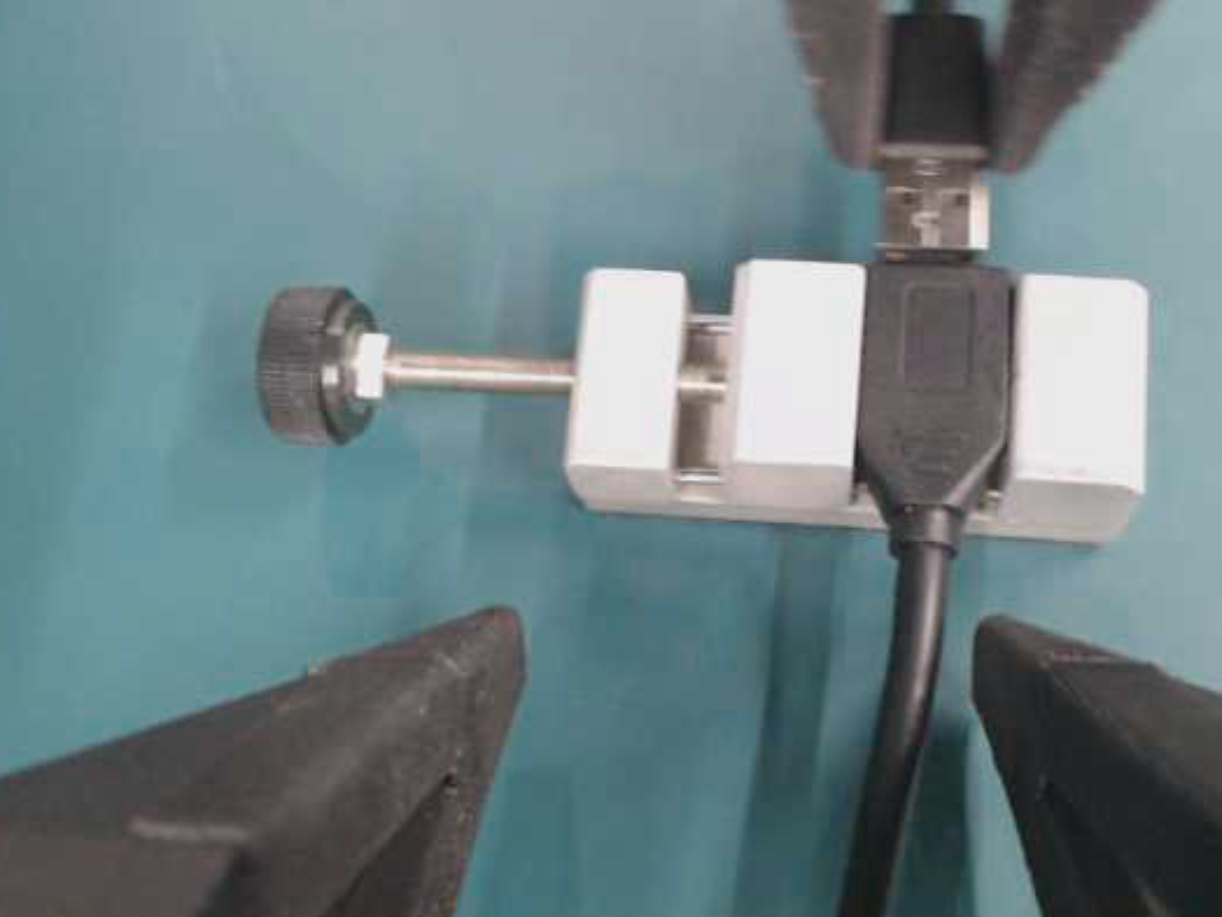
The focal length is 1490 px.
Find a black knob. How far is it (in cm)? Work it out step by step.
Location: (311, 327)
Edge pixels: (310, 444), (318, 288)
Apparent size = sqrt((318 - 310)^2 + (444 - 288)^2) = 156 px
Physical size ≈ 1.9 cm
Depth = focal length * physical size / apparent size = 1490 * 1.9 / 156 = 18.1 cm
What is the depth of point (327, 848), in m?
0.103
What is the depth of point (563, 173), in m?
0.205
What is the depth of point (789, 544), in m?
0.186
